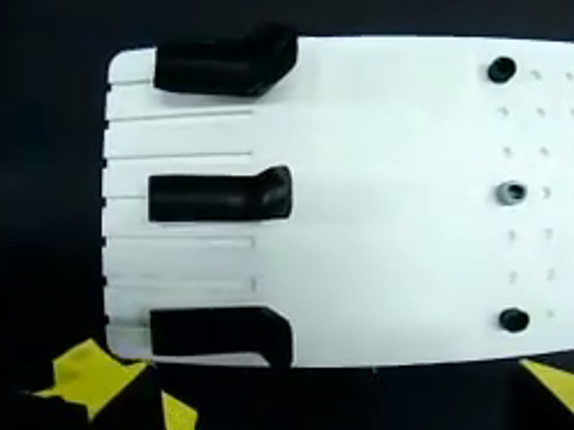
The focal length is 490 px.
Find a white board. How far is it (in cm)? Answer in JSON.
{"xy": [396, 262], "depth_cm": 22.3}
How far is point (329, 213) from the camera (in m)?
0.224
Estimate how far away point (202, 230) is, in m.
0.222
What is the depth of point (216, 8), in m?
0.237
